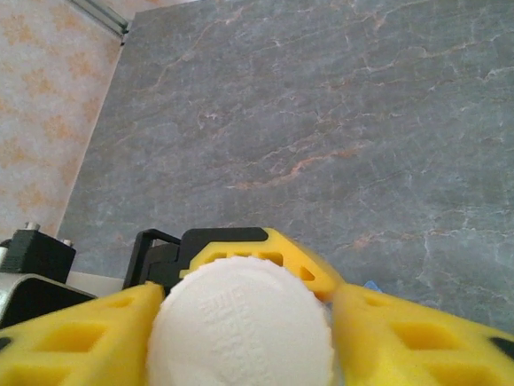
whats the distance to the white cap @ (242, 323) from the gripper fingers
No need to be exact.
Approx. 2 centimetres
